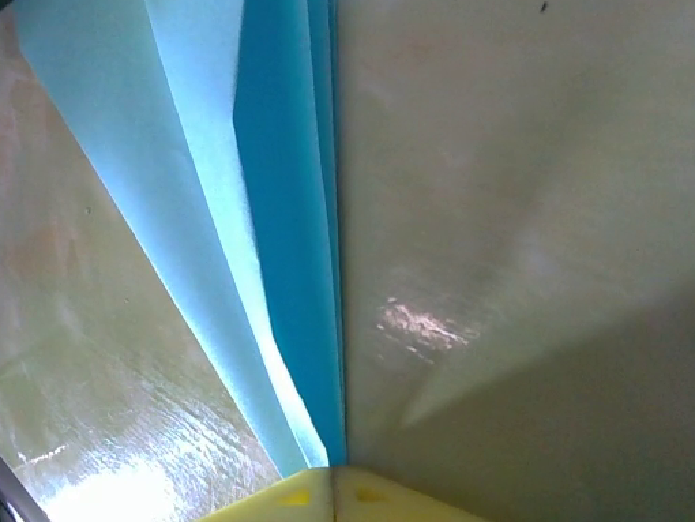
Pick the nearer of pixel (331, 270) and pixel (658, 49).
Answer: The closer one is pixel (658, 49).
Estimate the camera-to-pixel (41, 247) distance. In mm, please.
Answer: Roughly 153mm from the viewpoint.
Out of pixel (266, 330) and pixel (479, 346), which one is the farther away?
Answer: That's pixel (266, 330).
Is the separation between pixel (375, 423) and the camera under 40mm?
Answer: No
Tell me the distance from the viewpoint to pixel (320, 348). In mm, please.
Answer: 85mm or so.
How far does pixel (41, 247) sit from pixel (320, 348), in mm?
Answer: It's about 112mm.
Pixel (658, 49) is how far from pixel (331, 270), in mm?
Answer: Close to 48mm.
